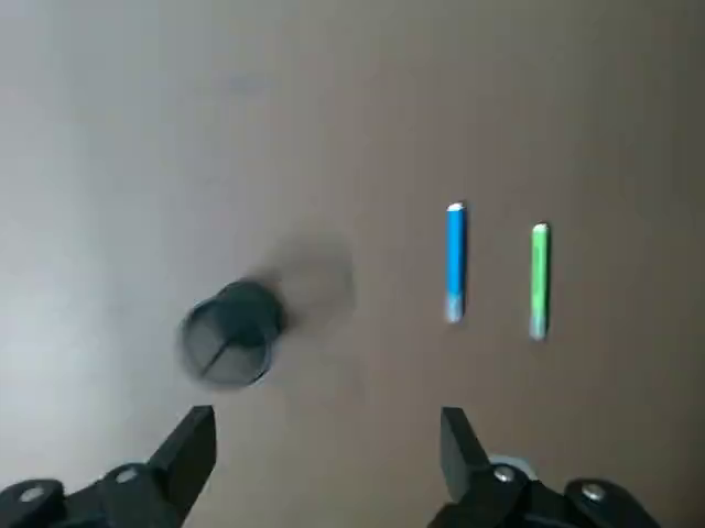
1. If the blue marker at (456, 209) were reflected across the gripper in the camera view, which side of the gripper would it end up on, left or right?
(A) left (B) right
A
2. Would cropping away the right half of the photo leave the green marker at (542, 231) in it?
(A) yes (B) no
B
